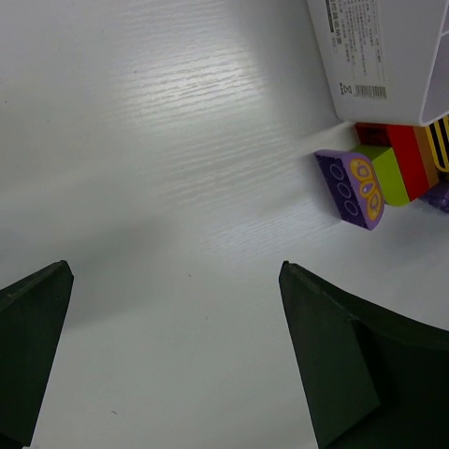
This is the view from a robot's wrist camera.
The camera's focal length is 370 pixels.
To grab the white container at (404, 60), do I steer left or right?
right
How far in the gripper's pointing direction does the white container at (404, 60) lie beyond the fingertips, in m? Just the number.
0.104
